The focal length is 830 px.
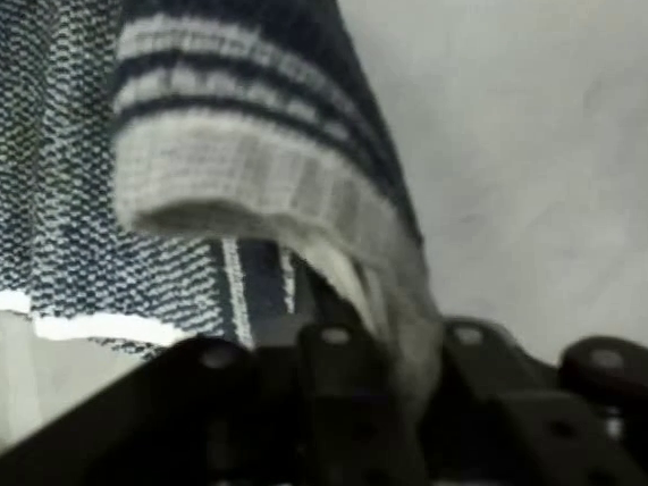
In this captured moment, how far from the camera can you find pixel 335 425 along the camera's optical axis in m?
0.100

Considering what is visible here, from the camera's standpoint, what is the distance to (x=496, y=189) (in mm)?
367

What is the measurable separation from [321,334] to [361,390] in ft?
0.071

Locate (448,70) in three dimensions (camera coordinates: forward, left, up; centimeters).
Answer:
(33.0, -4.7, 6.7)

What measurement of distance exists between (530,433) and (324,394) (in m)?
0.025

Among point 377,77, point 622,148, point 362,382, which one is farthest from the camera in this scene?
point 622,148

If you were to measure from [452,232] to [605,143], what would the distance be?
0.251ft

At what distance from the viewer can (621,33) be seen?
353mm

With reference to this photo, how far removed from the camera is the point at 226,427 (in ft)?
0.386

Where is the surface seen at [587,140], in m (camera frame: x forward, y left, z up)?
(0.373, -0.111, 0.044)

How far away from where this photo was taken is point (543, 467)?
3.77 inches

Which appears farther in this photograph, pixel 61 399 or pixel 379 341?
pixel 61 399

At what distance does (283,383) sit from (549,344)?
1.059ft

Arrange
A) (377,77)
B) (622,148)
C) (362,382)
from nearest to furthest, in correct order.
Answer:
(362,382) < (377,77) < (622,148)

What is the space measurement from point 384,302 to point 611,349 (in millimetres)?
34

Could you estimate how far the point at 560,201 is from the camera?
15.12 inches

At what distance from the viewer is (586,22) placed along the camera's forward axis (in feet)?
1.128

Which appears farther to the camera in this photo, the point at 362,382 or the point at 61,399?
the point at 61,399

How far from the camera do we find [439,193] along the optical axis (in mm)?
357

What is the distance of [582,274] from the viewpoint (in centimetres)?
41.1

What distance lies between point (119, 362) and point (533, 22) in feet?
0.695

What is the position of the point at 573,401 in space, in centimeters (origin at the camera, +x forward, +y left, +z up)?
(10.8, -3.0, -1.9)

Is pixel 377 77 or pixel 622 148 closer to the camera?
pixel 377 77
